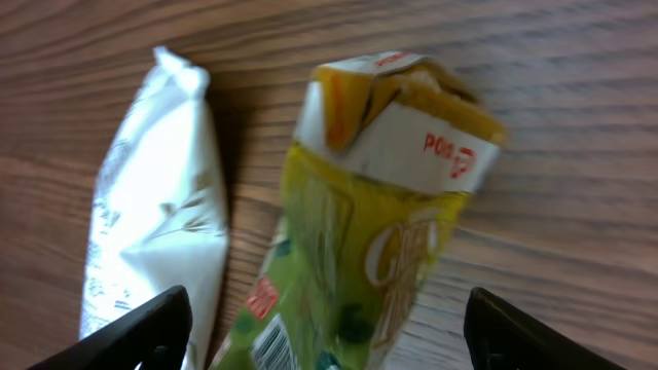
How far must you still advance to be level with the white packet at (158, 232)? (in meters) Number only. 0.040
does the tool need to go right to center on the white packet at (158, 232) No.
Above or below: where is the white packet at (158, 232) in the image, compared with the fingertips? Above.
